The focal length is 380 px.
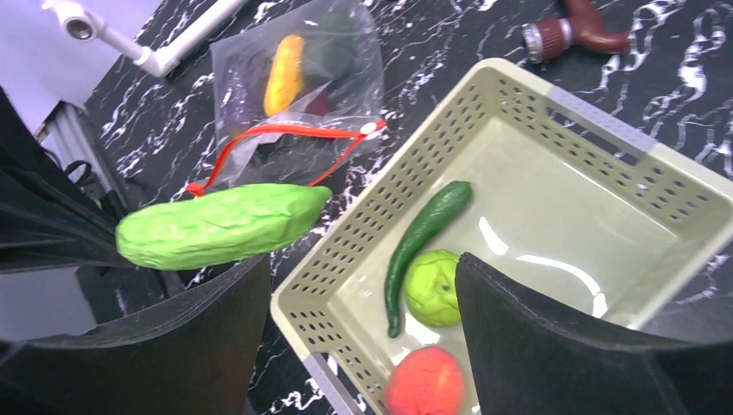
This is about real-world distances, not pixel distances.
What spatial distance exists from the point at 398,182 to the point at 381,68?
0.598 feet

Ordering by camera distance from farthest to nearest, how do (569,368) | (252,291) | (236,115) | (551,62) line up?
(236,115)
(551,62)
(252,291)
(569,368)

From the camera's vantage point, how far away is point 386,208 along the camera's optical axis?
1.189 feet

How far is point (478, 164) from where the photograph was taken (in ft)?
1.23

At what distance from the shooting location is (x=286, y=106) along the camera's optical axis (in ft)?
1.52

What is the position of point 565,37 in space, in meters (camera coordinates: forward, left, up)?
(0.349, -0.187, 0.163)

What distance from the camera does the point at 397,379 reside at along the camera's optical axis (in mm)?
299

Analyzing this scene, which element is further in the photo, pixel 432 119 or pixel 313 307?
pixel 313 307

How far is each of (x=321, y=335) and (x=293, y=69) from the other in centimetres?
32.3

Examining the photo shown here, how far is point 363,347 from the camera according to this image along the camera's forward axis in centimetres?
37.3

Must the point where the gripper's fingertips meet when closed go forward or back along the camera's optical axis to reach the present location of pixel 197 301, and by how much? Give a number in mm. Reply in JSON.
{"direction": "back", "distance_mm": 56}

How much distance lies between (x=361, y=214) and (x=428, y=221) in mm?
63

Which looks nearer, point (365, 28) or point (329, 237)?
point (329, 237)

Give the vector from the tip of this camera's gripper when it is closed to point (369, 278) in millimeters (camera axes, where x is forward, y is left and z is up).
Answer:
(242, -4, -51)

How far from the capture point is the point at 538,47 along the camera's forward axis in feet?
1.16

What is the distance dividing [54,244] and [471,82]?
0.32 m

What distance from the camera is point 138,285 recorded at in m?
0.53

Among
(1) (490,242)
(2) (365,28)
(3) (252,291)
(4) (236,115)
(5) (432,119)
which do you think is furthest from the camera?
(4) (236,115)

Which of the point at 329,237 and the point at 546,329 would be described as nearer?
the point at 546,329

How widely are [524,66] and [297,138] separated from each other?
27.3 cm

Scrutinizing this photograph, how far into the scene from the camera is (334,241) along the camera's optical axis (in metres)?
0.34

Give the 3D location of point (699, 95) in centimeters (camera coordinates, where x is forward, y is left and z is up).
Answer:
(31.7, -28.4, 9.9)

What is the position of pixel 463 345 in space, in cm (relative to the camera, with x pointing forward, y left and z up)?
(33.7, -8.7, -12.1)

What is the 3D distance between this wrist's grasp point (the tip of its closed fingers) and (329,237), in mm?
183

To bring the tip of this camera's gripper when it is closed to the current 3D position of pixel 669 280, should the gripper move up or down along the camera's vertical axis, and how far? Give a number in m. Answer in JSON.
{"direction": "down", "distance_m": 0.024}

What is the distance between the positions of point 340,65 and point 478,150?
0.22 meters

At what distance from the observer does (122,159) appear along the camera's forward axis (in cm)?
62.9
